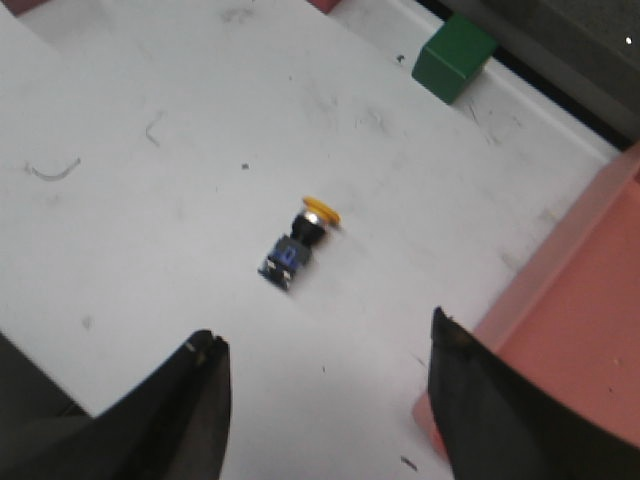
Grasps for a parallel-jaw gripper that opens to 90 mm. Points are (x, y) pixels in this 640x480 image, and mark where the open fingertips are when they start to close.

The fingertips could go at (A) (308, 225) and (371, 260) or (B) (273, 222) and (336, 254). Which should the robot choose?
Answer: B

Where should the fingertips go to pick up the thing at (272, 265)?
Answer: [[273, 231], [321, 262]]

